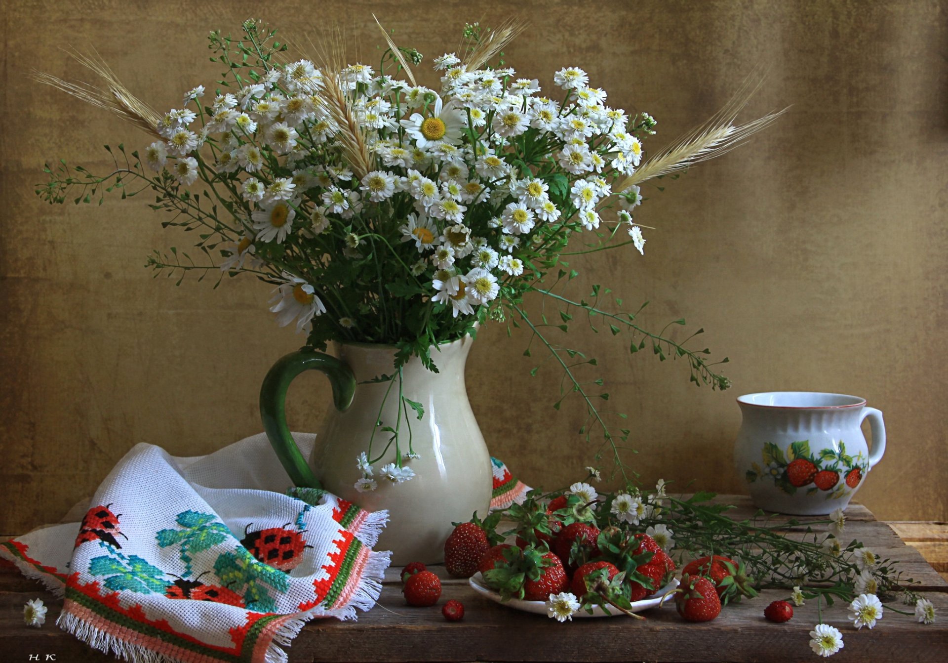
### Depth reading at the white ceramic mug @ 806,449?
Its depth is about 41.4 in.

### Depth reading at the white plate @ 543,611?
Its depth is about 32.9 in.

### Depth reading at the green pitcher handle @ 279,405?
Its depth is about 37.2 in.

### How wide is the green pitcher handle @ 279,405, so I know how far to open the claw?
Somewhere near 2.5 in.

### Planning a pinch grasp on the white ceramic mug @ 806,449: how wide is it?
4.8 in or so.

### What's your best estimate of how long the white plate @ 543,611 is?
It's 5.1 in long.

